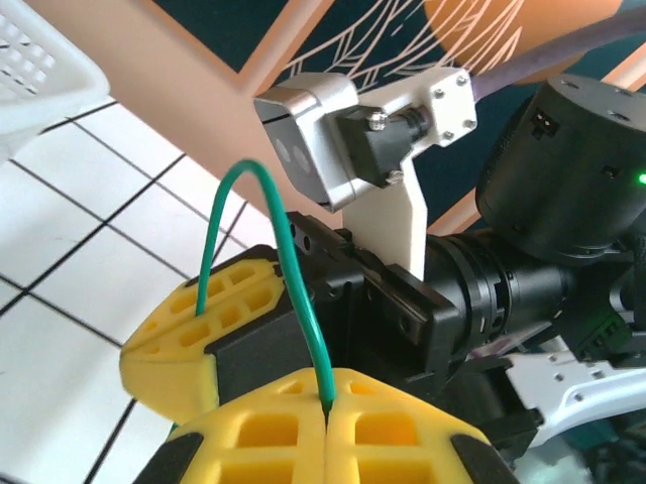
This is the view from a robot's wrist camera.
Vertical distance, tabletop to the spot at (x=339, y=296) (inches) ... 7.9
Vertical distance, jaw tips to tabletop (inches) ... 8.2
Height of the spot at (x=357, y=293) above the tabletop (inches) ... 8.1
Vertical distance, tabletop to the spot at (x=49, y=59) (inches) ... 3.6
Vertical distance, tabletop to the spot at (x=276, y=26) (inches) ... 7.3
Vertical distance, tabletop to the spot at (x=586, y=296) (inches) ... 10.0
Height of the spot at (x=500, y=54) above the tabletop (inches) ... 13.6
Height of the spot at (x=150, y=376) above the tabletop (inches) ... 5.8
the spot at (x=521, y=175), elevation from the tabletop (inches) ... 10.6
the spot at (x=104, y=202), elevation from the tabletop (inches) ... 0.0
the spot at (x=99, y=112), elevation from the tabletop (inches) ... 0.0
